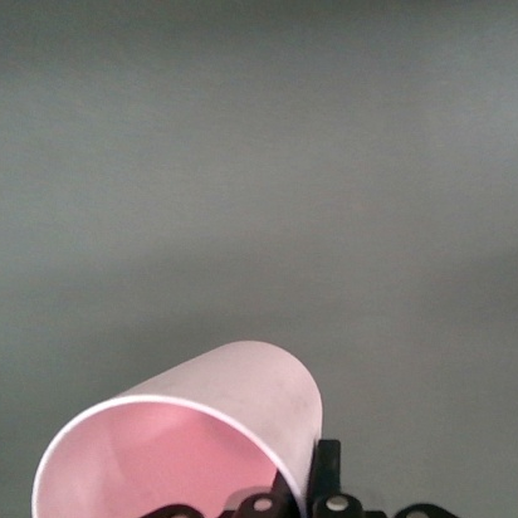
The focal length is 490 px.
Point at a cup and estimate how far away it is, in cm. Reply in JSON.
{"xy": [200, 436], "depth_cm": 20.2}
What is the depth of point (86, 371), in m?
0.470
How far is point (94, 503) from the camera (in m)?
0.154
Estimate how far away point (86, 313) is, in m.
0.449
